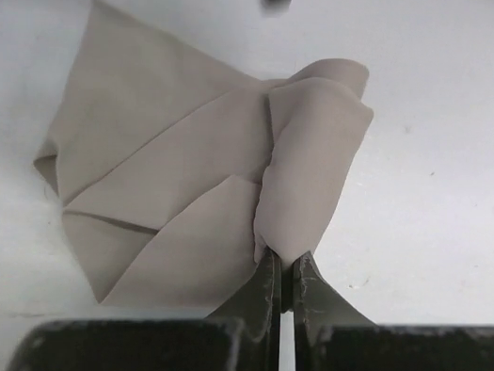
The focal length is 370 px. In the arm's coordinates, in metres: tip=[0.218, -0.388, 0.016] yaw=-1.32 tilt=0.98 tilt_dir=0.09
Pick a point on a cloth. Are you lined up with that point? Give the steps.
Cloth: at (185, 163)
Where the gripper would land if it went straight down: (283, 256)
Error right in the picture ≈ -0.040 m
Error up in the picture ≈ 0.038 m
Picture right, in the arm's axes = (cos(yaw), sin(yaw)) = (cos(-1.32), sin(-1.32)) = (0.248, -0.969)
Picture up, in the arm's axes = (-sin(yaw), cos(yaw)) = (0.969, 0.248)
Move = error right · picture right + error up · picture up = -0.040 · (0.248, -0.969) + 0.038 · (0.969, 0.248) = (0.027, 0.048) m
Target = tip + move = (0.218, -0.388) + (0.027, 0.048) = (0.245, -0.340) m
Distance to move = √(0.027² + 0.048²) = 0.055 m
Lined up (within 0.02 m)? 0.055 ≥ 0.02, so no
